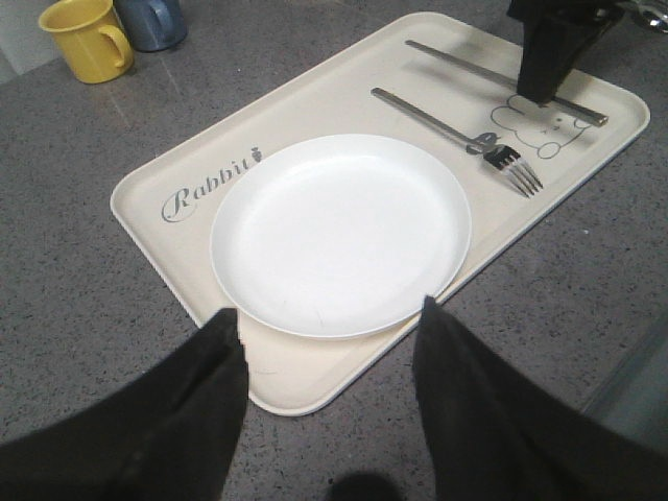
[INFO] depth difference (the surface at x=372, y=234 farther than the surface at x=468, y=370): 27.9 centimeters
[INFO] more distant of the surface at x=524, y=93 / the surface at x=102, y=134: the surface at x=102, y=134
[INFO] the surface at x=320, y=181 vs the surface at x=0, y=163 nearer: the surface at x=320, y=181
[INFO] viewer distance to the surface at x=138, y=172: 43.8 centimeters
